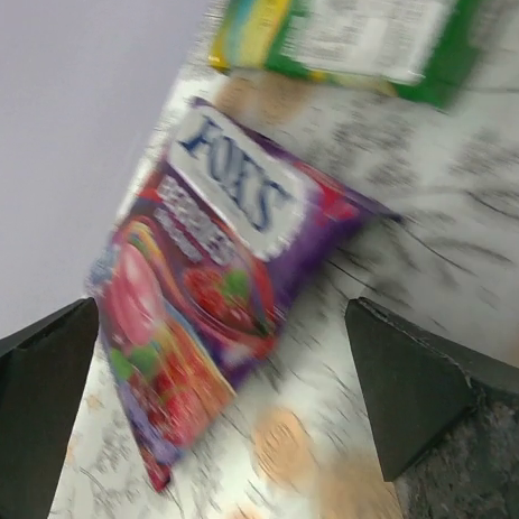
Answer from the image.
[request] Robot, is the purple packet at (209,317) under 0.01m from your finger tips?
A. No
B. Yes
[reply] A
